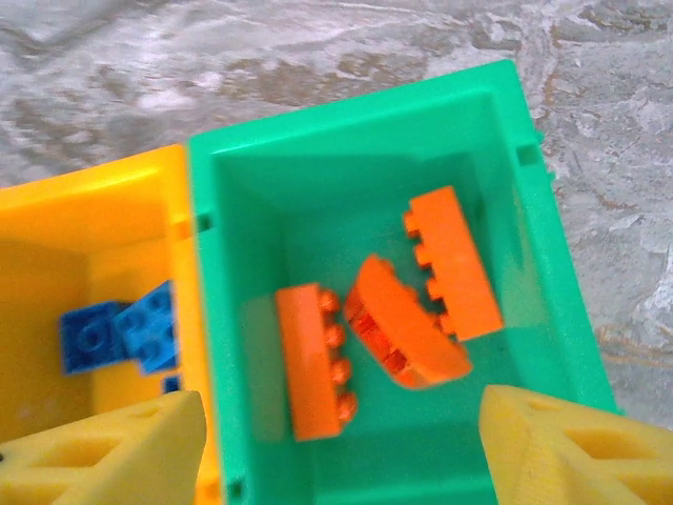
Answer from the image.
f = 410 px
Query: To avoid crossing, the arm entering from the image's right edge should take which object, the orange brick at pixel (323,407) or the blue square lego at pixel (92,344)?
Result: the orange brick
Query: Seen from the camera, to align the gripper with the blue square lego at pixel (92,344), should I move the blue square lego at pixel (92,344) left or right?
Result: right
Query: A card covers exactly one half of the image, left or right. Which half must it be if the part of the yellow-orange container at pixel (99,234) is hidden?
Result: left
